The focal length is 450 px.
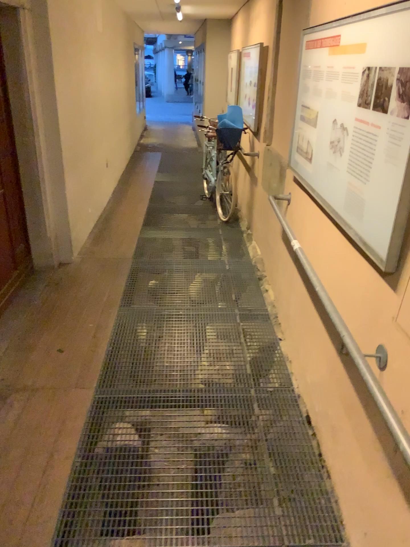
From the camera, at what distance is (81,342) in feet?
10.2

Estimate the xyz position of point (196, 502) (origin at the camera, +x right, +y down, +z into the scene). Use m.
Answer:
(-0.03, 1.04, 2.01)

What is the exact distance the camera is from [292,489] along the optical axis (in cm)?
210

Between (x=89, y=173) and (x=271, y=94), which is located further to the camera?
(x=89, y=173)

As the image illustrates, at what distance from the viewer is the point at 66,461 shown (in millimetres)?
2172

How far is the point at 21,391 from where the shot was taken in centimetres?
263

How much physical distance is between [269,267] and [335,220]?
1.85 m

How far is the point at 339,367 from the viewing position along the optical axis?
207 cm

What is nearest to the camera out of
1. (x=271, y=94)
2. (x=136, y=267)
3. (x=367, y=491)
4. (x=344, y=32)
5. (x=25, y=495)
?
(x=367, y=491)

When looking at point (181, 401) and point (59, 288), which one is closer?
point (181, 401)

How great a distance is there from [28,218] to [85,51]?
1.87 m

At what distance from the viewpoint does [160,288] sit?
3.90 metres

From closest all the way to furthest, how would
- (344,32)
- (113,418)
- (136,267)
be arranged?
(344,32), (113,418), (136,267)

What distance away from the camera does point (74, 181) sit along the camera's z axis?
4.36 m

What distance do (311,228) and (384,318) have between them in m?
1.09

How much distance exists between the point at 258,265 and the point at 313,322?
2001 millimetres

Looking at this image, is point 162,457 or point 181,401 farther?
point 181,401

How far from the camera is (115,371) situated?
2834mm

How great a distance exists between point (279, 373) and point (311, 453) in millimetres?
674

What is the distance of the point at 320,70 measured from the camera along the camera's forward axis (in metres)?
2.53

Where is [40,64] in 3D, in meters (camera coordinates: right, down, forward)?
(-1.29, -1.61, 3.57)

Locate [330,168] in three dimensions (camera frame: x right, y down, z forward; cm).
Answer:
(64, -50, 229)

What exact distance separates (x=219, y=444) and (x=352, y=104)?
5.80 feet
